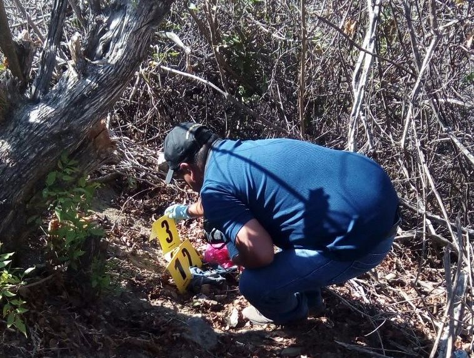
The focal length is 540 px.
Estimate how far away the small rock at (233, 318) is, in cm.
353.3
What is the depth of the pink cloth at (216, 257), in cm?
403.9
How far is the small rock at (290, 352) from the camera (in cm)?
333.2
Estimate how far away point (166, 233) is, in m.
3.961
